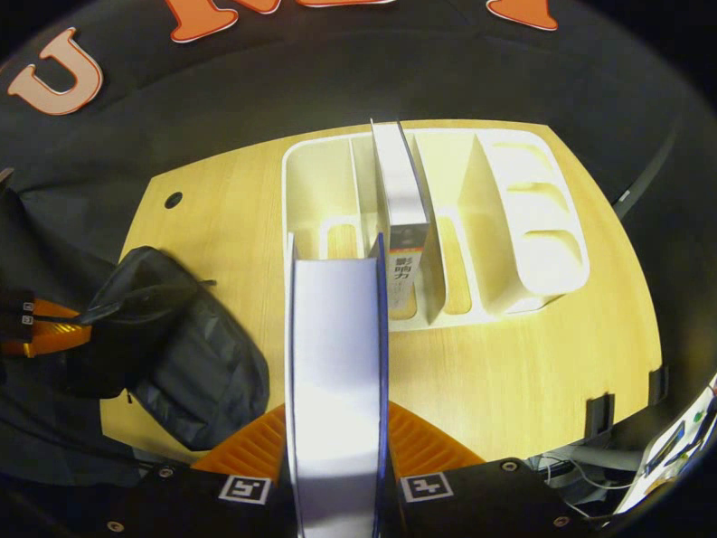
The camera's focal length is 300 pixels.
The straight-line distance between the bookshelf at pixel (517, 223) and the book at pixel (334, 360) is 26.9 cm.
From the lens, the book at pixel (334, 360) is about 10.4 cm away.
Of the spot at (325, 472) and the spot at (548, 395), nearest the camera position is the spot at (325, 472).
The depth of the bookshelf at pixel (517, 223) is 27.9 cm.
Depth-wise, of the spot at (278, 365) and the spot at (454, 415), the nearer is the spot at (454, 415).
